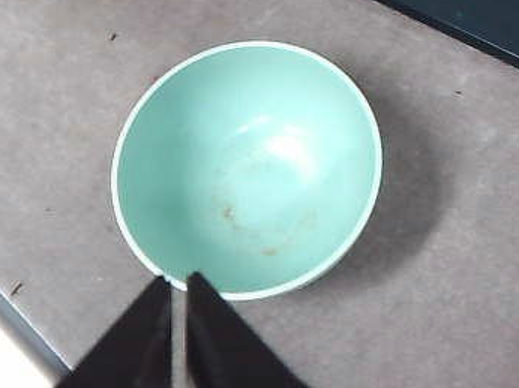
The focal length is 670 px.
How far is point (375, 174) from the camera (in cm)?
27.6
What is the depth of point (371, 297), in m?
0.31
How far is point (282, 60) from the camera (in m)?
0.33
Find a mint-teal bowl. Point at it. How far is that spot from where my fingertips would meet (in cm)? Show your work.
Where the fingertips would meet: pixel (180, 296), depth ≈ 12.3 cm
Mint-teal bowl: pixel (245, 174), depth ≈ 34.9 cm
Forward = object depth − fingertip depth = 34.9 − 12.3 = 22.6 cm
Right of the fingertips ≈ 3.5 cm
Down from the fingertips ≈ -0.9 cm
Distance = √(forward² + right² + down²) = √(22.6² + 3.5² + (-0.9)²) = 22.9 cm
